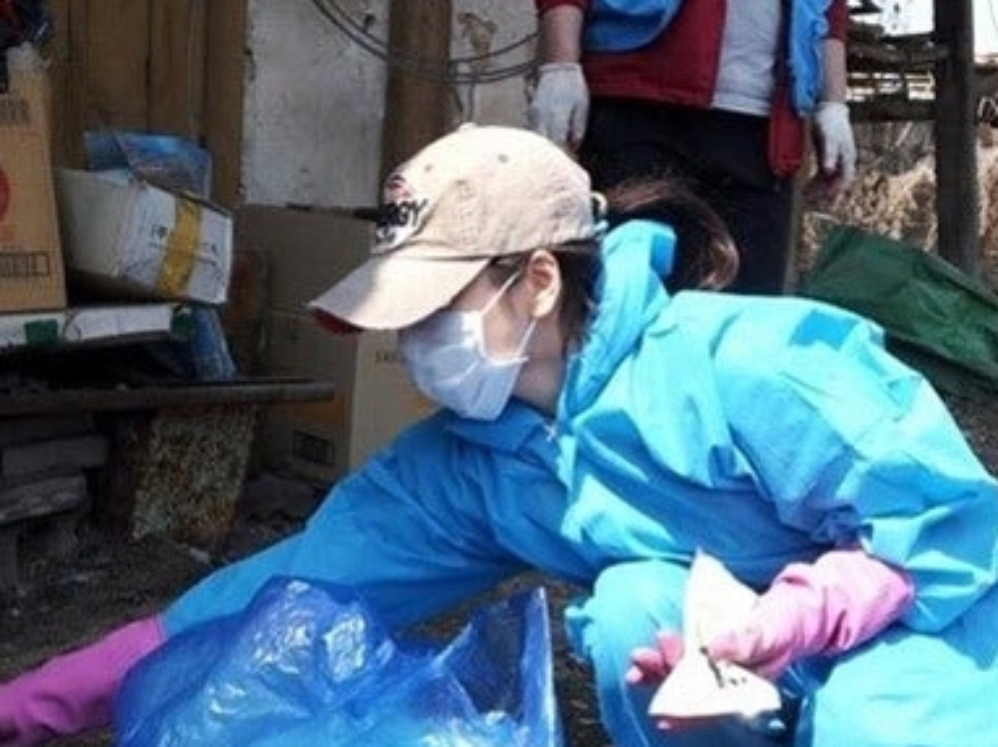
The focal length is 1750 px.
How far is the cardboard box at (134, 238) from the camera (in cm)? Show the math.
Endpoints: (59, 218), (234, 250)
Actual size ≈ 35.0 cm
Apparent size = √((234 - 59)² + (250 - 218)²) = 178 px
Distance = focal length · actual size / apparent size = 1750 · 35.0 / 178 = 344.1 cm
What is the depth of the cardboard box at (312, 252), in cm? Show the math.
Endpoints: (235, 253), (368, 253)
Actual size ≈ 31.8 cm
Apparent size = 368 - 235 = 133 px
Distance = focal length · actual size / apparent size = 1750 · 31.8 / 133 = 418.4 cm
